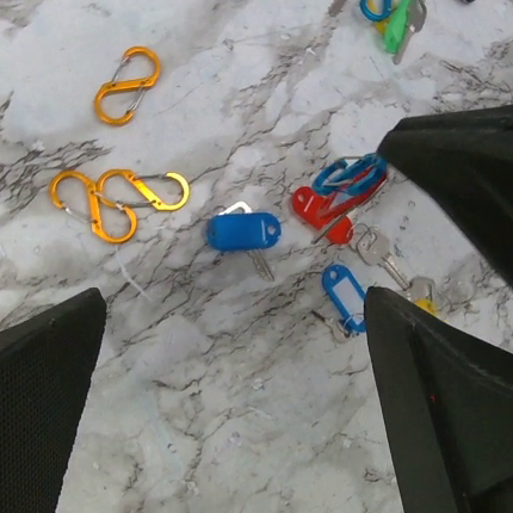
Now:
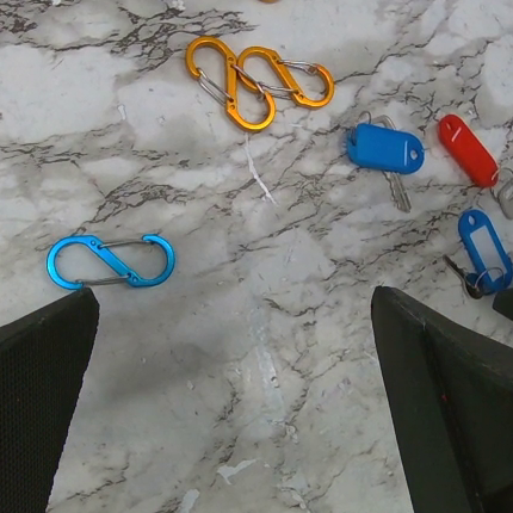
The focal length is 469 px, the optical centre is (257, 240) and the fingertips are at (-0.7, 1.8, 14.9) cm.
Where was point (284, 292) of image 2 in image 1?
[169, 372]
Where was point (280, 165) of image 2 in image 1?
[150, 265]
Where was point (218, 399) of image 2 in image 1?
[123, 472]
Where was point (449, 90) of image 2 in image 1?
[299, 164]
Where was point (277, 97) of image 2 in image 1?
[139, 207]
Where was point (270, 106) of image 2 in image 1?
[131, 220]
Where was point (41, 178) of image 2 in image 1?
out of view
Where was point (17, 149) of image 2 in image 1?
out of view
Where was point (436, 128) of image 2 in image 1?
[290, 201]
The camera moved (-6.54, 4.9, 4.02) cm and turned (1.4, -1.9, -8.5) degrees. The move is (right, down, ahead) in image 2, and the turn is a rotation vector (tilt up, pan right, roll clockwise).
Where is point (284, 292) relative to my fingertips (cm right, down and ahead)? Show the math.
Same point in image 1: (169, 372)
Lens distortion: small
Corrected for the turn = (169, 372) rotated by (-1.4, 1.9, 8.5) degrees = (165, 370)
Parallax in x = 165 - 284 = -119 px
Pixels from centre = 165 - 257 = -92 px
Depth = (focal length × move right - pixels from centre × move ahead) / parallax = (469 × (-6.54) - (-92) × 4.02) / (-119) = (-3067.26 - (-369.84)) / (-119) = -2697.42 / (-119) = 22.7 cm
Right of the camera = (x - centre x) × depth / focal length = (284 - 257) × 22.7 / 469 = 1.3 cm
Down from the camera = (y - centre y) × depth / focal length = (292 - 240) × 22.7 / 469 = 2.5 cm
From the fingertips = (right, down, depth) - fingertips = (1.3, 2.5, 22.7) - (-0.7, 1.8, 14.9) = (2.0, 0.7, 7.8) cm
Is that point where the fingertips would close? no
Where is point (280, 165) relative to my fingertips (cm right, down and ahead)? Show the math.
Same point in image 1: (150, 265)
Lens distortion: small
Corrected for the turn = (150, 265) rotated by (-1.4, 1.9, 8.5) degrees = (163, 261)
Parallax in x = 163 - 280 = -117 px
Pixels from centre = 163 - 257 = -94 px
Depth = (focal length × move right - pixels from centre × move ahead) / parallax = (469 × (-6.54) - (-94) × 4.02) / (-117) = (-3067.26 - (-377.88)) / (-117) = -2689.38 / (-117) = 23.0 cm
Right of the camera = (x - centre x) × depth / focal length = (280 - 257) × 23.0 / 469 = 1.1 cm
Down from the camera = (y - centre y) × depth / focal length = (165 - 240) × 23.0 / 469 = -3.7 cm
From the fingertips = (right, down, depth) - fingertips = (1.1, -3.7, 23.0) - (-0.7, 1.8, 14.9) = (1.8, -5.5, 8.1) cm
Is that point where the fingertips would close? no
